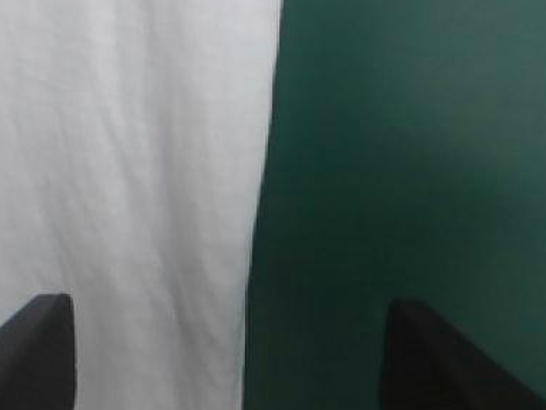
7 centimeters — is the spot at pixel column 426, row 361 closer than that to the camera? No.
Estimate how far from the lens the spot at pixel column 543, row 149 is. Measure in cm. It's 14.1 centimeters away.
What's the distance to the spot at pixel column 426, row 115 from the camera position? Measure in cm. The depth is 14.0 centimeters.
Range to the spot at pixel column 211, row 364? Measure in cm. Somewhere near 15.7 centimeters.
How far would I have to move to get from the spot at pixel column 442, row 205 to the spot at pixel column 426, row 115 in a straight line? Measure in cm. That's roughly 1.9 centimeters.
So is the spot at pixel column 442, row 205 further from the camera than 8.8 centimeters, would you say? Yes.
